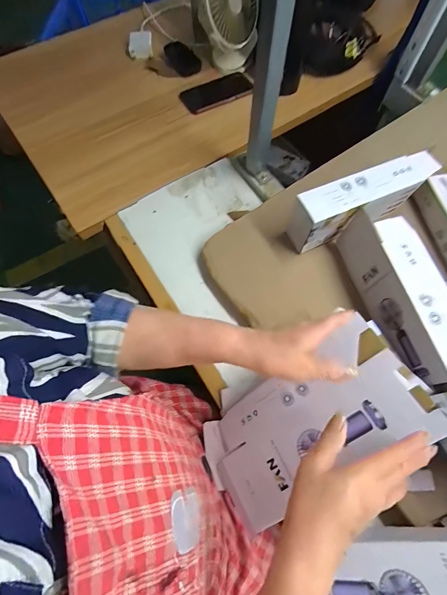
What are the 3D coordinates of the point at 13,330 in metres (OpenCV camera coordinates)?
(-0.146, 0.023, 0.217)

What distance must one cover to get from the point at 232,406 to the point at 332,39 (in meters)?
0.82

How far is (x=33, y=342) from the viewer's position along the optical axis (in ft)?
0.77

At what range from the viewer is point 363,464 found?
0.876 ft

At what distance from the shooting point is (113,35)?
754mm

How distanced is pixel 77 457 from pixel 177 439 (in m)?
0.15

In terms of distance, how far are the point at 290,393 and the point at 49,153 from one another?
695 millimetres

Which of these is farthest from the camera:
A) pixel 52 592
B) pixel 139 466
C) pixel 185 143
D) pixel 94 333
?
pixel 185 143

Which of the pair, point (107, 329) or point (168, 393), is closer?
point (107, 329)

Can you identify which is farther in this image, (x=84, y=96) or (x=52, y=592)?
(x=84, y=96)

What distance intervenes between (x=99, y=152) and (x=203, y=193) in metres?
0.25

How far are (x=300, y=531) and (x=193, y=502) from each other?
0.326 feet

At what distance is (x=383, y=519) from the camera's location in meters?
0.38

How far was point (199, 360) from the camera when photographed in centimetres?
32.5

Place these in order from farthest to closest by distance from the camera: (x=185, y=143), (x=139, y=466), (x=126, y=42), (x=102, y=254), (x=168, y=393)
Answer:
1. (x=102, y=254)
2. (x=126, y=42)
3. (x=185, y=143)
4. (x=168, y=393)
5. (x=139, y=466)

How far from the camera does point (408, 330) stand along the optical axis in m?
0.41

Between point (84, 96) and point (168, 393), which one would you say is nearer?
point (168, 393)

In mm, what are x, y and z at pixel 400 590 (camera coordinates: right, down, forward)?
(180, 299, 318)

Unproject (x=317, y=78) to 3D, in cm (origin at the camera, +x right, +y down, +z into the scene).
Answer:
(21.5, -50.4, 71.7)

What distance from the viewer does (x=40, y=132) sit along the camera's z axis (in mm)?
675

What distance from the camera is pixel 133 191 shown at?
1.988 ft

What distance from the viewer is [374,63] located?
74.1cm

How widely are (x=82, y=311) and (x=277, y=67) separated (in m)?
0.40
